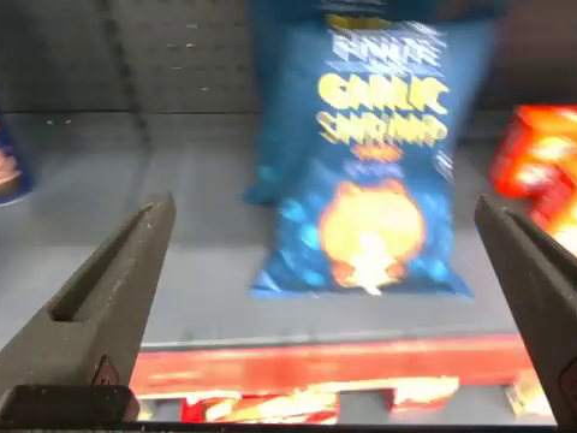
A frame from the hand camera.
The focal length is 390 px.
From where this photo was taken, how far away is point column 528, row 41?
[A] 432mm
[B] 242mm
[C] 76mm
[D] 136mm
[A] 432mm
What is the distance between the camera and point column 236, row 43?
[A] 190mm
[B] 87mm
[C] 912mm
[D] 417mm
[D] 417mm
Is the separation between point column 214, row 373 and the camera under 140mm?
[A] Yes
[B] No
[B] No
Depth of point column 558, row 231 from the viewer?
[A] 365mm
[B] 533mm
[A] 365mm
Find the depth of point column 518, row 302.
[A] 46mm
[B] 31mm
[C] 99mm
[D] 68mm
[C] 99mm
